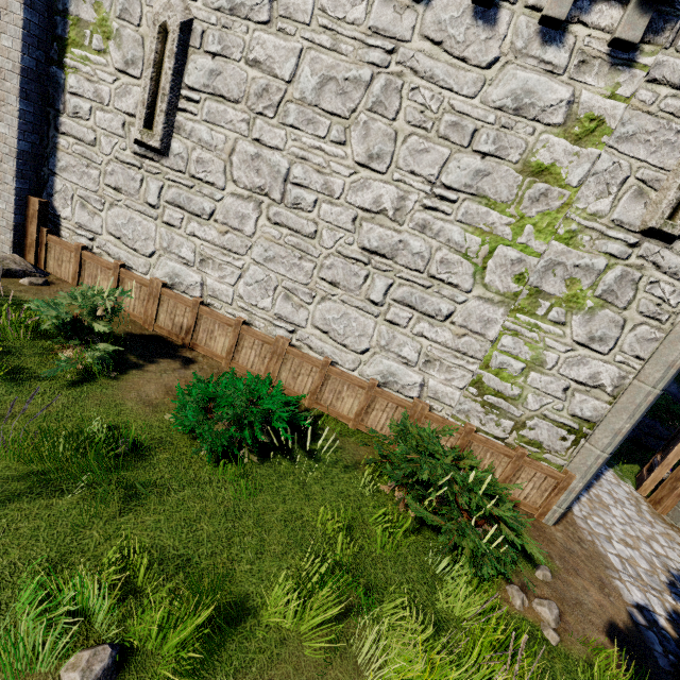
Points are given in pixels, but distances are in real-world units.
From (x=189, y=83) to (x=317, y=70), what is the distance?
243 centimetres

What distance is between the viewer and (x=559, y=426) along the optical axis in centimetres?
620

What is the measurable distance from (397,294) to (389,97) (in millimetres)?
3217

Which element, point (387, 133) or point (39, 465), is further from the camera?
point (387, 133)

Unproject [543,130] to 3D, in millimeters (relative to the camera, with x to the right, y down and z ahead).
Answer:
(3093, -3190, 5168)

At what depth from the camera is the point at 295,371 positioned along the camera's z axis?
276 inches

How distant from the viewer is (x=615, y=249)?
5312mm

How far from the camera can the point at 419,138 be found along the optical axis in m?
5.58

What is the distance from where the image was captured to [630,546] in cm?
686

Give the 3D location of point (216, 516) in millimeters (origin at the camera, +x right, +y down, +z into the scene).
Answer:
(-1510, 2158, 4148)

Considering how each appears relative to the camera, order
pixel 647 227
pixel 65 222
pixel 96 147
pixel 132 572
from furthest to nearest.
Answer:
pixel 65 222, pixel 96 147, pixel 647 227, pixel 132 572

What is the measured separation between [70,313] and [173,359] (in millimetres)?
1840

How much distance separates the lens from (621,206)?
516cm

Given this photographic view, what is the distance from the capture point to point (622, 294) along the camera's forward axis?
5449 millimetres

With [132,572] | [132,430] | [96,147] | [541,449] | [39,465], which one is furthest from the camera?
[96,147]

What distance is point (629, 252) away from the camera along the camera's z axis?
528cm

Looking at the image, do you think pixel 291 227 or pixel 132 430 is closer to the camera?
pixel 132 430

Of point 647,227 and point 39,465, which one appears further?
point 647,227

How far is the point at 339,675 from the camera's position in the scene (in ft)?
10.4

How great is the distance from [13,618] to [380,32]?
8202 millimetres

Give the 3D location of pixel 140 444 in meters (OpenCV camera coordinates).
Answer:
(-2.75, 1.45, 4.70)

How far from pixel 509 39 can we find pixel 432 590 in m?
7.74

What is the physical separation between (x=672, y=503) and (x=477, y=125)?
10228 mm
